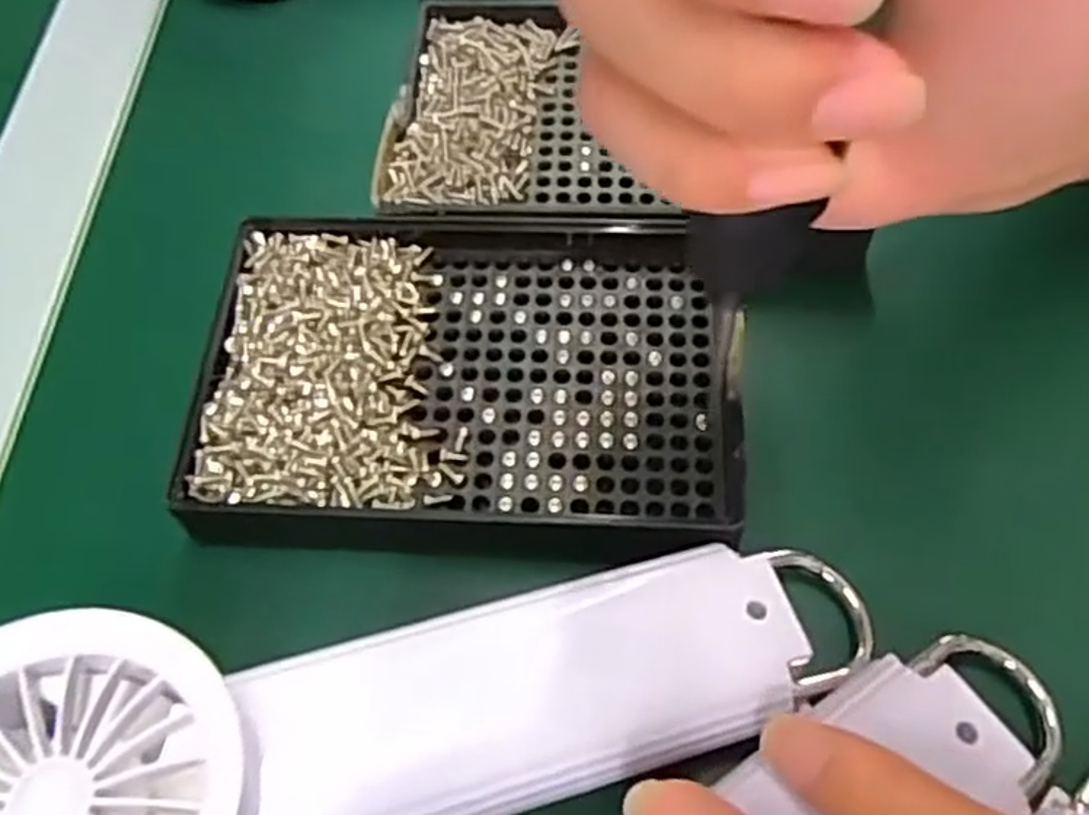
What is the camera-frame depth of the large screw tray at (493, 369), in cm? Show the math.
Opposite edges: (196, 380), (742, 402)
Actual span across the view ≈ 14.1 cm
Span in pixels = √((742 - 196)² + (402 - 380)²) = 546 px
Focal length ≈ 920 px
Distance = focal length · actual span / span in pixels = 920 · 14.1 / 546 = 23.8 cm
